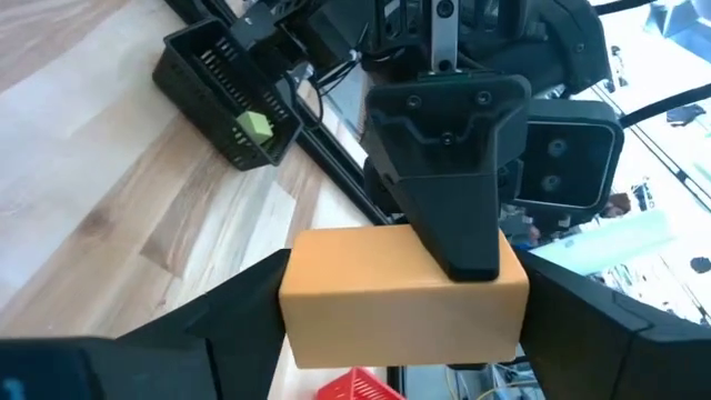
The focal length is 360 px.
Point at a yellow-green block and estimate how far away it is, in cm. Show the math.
Pixel: (256, 118)
Opposite edges: (245, 112), (267, 139)
Size in pixels = √((267 - 245)² + (139 - 112)²) = 35 px
Physical size ≈ 3.9 cm
Distance = focal length · physical size / size in pixels = 360 · 3.9 / 35 = 40.1 cm
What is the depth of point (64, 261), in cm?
23.0
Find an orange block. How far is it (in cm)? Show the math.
Pixel: (379, 312)
Opposite edges: (280, 300), (528, 290)
Size in pixels = √((528 - 280)² + (300 - 290)²) = 248 px
Physical size ≈ 6.0 cm
Distance = focal length · physical size / size in pixels = 360 · 6.0 / 248 = 8.7 cm
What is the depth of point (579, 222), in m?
0.18
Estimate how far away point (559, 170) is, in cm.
17.1
